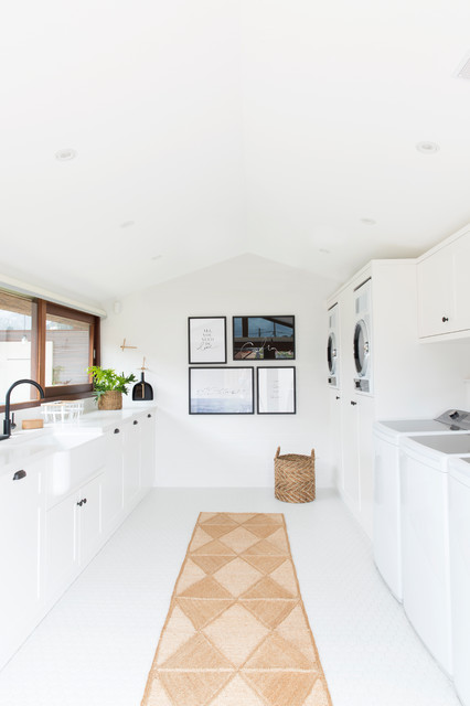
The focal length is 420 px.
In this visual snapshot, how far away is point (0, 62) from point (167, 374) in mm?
3386

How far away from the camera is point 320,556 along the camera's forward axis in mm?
2832

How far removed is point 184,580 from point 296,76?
2.67m

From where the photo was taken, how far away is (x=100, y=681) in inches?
67.0

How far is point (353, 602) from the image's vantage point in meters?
2.27

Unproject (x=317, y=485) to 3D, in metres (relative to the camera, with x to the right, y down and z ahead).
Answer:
(0.87, 1.40, 4.46)

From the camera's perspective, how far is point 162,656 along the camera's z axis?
1840 millimetres

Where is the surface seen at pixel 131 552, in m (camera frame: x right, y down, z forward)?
(-0.70, 1.36, 2.89)

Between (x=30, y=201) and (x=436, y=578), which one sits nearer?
(x=436, y=578)

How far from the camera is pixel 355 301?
334 cm

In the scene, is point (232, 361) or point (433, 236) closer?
point (433, 236)

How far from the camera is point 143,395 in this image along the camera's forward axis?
450 cm

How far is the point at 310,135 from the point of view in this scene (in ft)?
6.97

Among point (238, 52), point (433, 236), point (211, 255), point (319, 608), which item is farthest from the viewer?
point (211, 255)

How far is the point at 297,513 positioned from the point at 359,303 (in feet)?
6.12

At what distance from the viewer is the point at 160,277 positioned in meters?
4.46

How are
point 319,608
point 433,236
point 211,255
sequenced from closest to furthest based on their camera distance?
point 319,608 → point 433,236 → point 211,255

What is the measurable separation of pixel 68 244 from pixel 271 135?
1558mm

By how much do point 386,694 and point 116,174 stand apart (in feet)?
8.80

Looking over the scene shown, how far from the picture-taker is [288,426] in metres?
4.50

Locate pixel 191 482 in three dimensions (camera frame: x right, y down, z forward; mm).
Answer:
(-465, 1383, 4516)

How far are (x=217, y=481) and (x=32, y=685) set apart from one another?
289cm

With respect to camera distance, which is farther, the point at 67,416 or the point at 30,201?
the point at 67,416
